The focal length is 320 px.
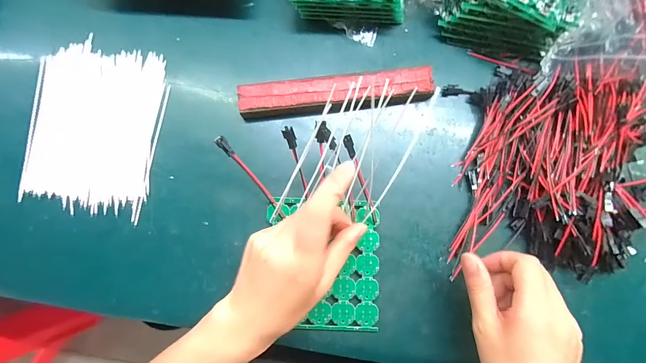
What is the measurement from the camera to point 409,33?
0.34 meters

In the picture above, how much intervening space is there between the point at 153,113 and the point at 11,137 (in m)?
0.15

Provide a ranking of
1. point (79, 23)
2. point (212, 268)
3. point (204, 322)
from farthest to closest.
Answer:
1. point (79, 23)
2. point (212, 268)
3. point (204, 322)

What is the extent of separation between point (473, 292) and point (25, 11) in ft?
1.76

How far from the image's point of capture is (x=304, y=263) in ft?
0.69

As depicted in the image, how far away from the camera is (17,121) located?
338 millimetres

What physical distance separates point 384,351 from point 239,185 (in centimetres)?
21.1

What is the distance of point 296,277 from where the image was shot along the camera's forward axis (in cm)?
21.0

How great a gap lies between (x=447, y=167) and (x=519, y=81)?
0.11 m

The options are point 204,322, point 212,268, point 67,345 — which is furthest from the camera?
point 67,345

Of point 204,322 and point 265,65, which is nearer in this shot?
point 204,322

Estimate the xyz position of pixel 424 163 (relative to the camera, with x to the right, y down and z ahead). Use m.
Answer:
(0.104, -0.018, 0.325)

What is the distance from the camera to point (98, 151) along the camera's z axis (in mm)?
319

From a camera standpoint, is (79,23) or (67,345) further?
(67,345)

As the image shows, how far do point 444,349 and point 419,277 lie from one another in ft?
0.22

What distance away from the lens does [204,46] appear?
33.8 centimetres

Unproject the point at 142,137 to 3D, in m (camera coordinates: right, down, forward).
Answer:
(-0.182, -0.044, 0.322)

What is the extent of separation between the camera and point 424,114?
33.1 cm

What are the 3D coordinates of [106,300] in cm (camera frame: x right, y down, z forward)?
(-20.4, 11.2, 29.9)

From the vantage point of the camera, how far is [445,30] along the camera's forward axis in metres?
0.33

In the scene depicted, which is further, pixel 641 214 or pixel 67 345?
pixel 67 345

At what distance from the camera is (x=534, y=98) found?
0.998 ft
